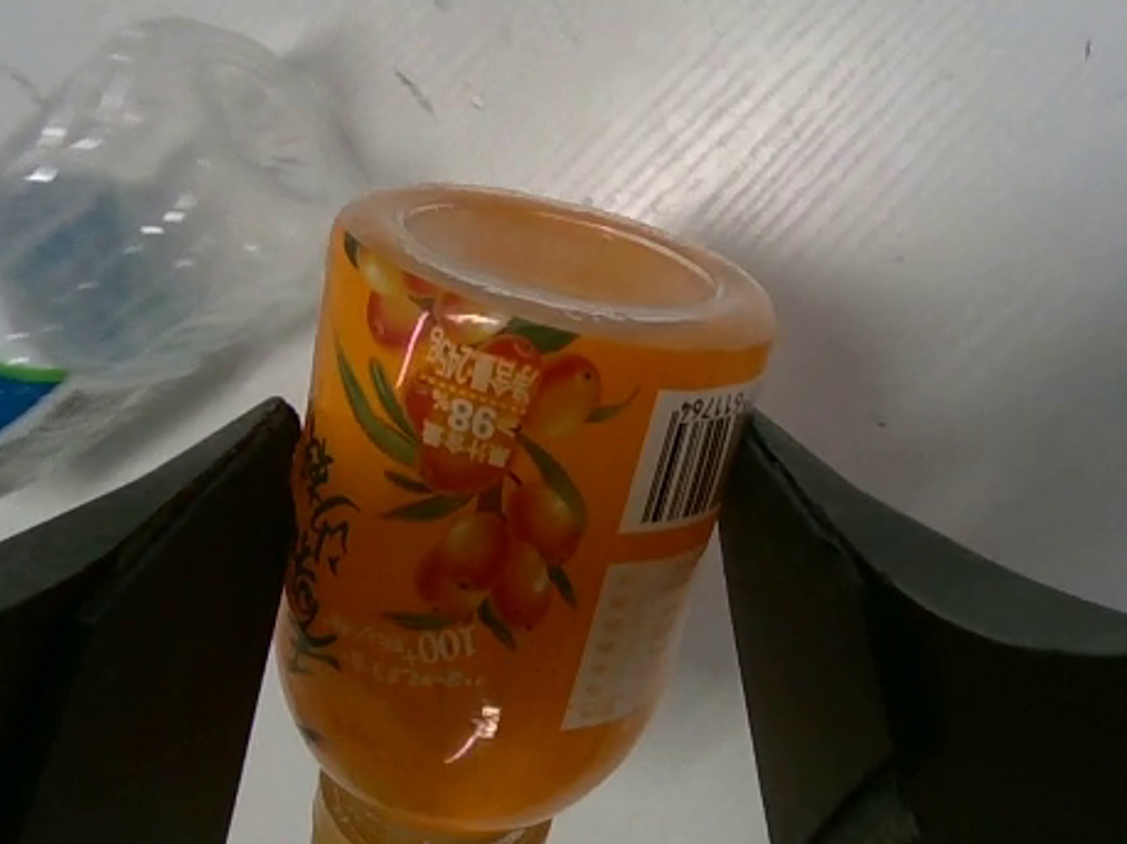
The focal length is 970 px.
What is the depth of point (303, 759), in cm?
27.4
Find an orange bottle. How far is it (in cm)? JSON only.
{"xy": [537, 372], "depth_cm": 11.1}
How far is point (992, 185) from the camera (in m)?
0.201
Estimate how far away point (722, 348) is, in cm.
11.7
